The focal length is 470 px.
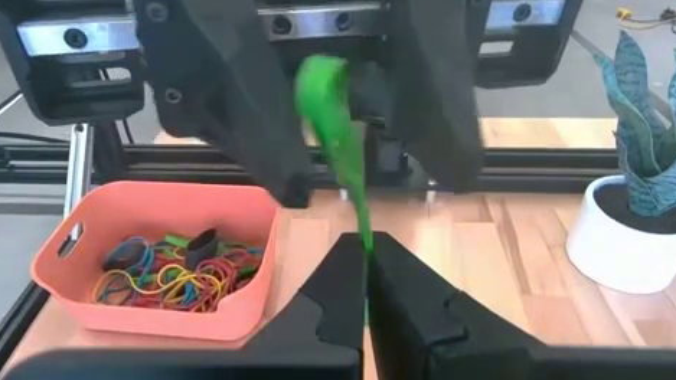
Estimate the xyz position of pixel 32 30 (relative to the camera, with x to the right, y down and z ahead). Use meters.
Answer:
(-0.089, -0.046, 0.131)

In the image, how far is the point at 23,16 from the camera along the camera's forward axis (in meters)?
0.13

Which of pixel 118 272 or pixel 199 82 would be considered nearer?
pixel 199 82

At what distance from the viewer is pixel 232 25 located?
0.11 m

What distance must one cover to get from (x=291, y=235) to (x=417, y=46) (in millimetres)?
438

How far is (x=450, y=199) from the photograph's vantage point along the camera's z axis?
59.0 cm

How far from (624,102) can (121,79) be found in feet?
1.30

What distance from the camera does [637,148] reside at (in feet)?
1.37

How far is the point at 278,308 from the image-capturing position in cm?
45.1

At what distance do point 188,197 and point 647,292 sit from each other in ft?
1.53

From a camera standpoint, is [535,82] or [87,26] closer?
[87,26]

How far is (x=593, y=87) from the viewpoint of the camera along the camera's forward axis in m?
2.78

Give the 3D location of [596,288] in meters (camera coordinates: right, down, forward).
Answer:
(0.254, 0.098, 0.474)

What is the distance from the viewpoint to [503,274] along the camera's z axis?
0.49m

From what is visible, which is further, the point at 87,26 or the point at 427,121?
the point at 87,26

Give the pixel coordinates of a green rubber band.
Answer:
[336, 133]

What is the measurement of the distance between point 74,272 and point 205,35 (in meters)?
0.41

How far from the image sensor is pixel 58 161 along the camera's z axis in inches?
24.99
